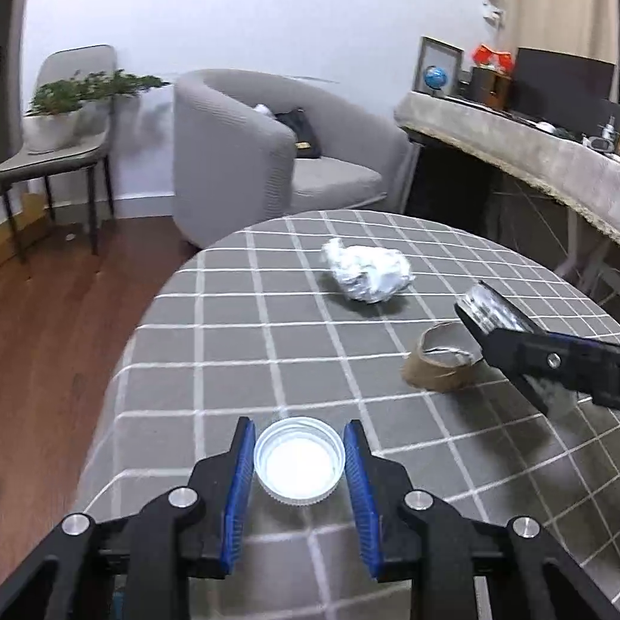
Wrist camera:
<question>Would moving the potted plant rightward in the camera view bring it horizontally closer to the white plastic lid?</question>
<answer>Yes</answer>
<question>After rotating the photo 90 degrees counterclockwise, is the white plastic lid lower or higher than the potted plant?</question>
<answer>Higher</answer>
